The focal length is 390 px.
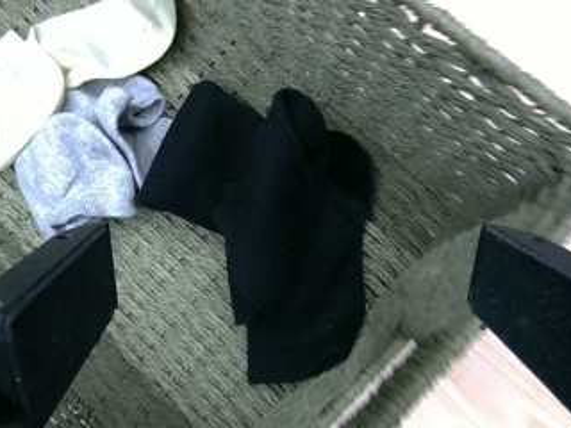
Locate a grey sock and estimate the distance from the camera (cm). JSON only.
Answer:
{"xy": [84, 156], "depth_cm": 22.6}

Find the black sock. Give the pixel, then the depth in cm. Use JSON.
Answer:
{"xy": [282, 214], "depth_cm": 19.8}

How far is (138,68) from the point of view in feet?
0.80

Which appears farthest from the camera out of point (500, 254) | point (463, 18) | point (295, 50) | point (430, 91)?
point (463, 18)

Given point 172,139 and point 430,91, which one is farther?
point 172,139

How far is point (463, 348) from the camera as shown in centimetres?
12.5

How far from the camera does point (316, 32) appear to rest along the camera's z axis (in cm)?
20.1

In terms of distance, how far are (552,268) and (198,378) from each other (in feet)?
0.69

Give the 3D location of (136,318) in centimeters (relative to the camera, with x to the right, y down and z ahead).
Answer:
(-9.5, 6.7, 24.0)

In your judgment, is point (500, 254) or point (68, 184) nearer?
point (500, 254)

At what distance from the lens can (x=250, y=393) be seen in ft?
0.77

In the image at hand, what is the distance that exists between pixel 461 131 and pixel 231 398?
195 millimetres

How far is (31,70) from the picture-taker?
0.24m

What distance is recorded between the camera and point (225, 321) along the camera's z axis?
240 mm

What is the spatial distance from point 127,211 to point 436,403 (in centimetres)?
22.0

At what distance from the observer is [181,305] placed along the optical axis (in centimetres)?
24.1

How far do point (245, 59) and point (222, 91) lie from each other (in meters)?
0.05

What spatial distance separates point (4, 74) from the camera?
0.25m

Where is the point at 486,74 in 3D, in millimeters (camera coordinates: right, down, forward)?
(72, -51, 145)
